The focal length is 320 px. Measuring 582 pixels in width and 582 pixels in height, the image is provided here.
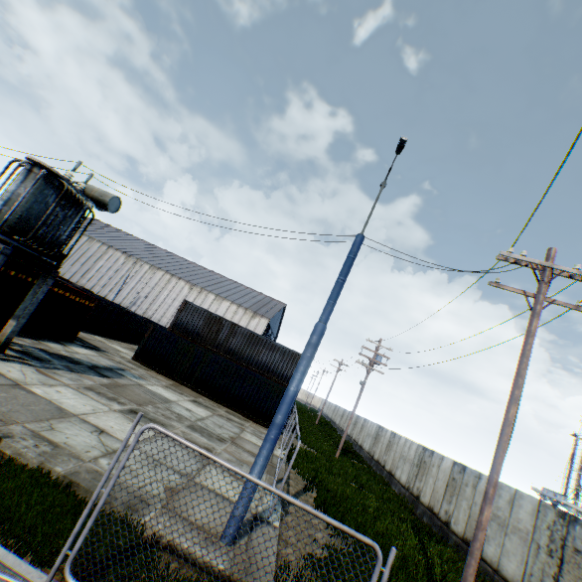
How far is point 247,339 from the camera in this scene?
2653cm

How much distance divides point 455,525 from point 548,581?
212 inches

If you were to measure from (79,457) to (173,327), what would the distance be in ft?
67.1

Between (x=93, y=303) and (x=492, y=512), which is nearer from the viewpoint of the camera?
(x=492, y=512)

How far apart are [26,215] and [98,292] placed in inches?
1866

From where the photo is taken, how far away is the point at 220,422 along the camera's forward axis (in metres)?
17.3

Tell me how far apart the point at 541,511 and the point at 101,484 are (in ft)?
44.9

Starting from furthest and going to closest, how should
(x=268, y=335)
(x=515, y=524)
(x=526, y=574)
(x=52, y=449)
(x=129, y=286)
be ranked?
1. (x=268, y=335)
2. (x=129, y=286)
3. (x=515, y=524)
4. (x=526, y=574)
5. (x=52, y=449)

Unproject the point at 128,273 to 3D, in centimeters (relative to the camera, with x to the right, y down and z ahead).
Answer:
(-2800, -289, 5427)

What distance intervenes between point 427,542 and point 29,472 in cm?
1382

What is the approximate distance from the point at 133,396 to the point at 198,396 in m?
8.07

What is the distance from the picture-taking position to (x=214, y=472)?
997 cm

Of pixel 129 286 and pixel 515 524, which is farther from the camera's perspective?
pixel 129 286

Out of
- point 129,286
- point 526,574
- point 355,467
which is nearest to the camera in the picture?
point 526,574

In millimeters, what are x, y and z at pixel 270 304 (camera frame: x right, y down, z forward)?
(-3989, 2669, 60611)

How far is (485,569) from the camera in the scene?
11.9 meters

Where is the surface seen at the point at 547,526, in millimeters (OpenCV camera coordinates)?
(8300, 7661, 10331)

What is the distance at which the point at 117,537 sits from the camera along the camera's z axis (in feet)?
17.3

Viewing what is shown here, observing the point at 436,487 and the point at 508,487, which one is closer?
the point at 508,487

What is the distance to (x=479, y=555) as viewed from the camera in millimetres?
6823

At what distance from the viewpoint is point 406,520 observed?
1363 cm

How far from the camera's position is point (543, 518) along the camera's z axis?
417 inches

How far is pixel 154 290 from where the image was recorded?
175 ft
